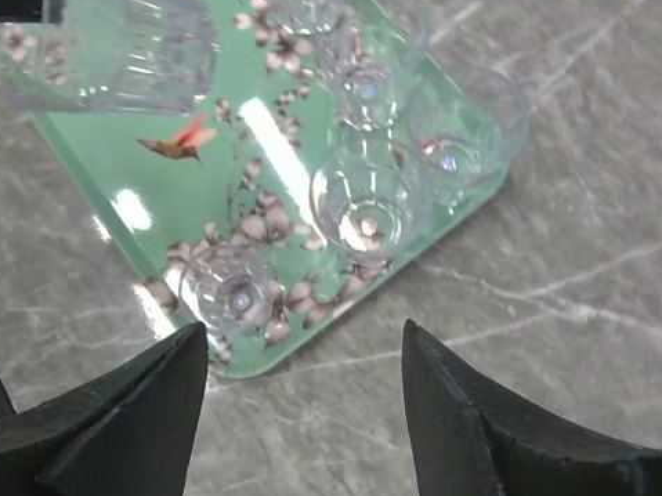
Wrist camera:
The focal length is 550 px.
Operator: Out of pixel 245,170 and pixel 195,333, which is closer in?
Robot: pixel 195,333
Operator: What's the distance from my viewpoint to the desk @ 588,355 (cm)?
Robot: 42.0
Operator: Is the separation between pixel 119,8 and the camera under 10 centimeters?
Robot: no
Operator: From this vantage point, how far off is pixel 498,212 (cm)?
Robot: 45.3
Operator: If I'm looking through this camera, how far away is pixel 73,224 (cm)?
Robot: 47.8
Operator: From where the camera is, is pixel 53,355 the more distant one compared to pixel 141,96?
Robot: yes
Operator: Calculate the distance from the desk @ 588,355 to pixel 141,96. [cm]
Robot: 36.6
